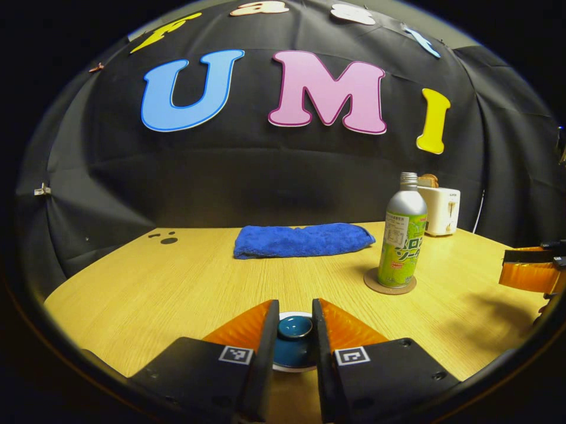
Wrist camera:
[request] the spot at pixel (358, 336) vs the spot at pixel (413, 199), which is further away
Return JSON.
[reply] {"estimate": "spot at pixel (413, 199)"}
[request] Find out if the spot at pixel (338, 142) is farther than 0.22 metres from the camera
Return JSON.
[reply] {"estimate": true}
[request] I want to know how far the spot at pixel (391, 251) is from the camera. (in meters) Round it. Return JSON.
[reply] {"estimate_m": 0.23}
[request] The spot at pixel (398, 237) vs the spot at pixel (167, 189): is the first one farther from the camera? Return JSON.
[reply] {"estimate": false}
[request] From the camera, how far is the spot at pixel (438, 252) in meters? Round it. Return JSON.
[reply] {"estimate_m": 0.34}
